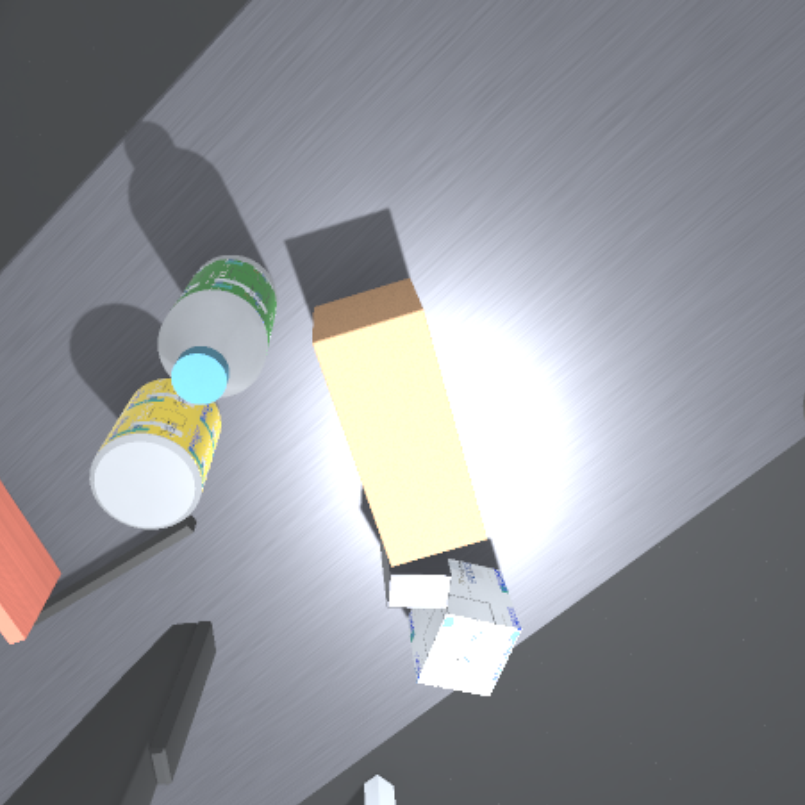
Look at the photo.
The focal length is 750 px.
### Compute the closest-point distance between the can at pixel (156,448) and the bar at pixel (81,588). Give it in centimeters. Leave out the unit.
5.3

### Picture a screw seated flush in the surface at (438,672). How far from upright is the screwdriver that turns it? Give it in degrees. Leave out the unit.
0

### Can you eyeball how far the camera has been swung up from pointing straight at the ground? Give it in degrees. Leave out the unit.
23

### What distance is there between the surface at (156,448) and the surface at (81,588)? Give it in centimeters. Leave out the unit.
22.4

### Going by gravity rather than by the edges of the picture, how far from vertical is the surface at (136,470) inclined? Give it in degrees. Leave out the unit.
90

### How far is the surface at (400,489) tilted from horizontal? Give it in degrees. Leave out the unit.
0

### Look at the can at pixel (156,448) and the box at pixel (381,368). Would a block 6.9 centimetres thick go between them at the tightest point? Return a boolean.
true

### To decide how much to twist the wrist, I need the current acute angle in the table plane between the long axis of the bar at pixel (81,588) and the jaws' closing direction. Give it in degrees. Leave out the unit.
29

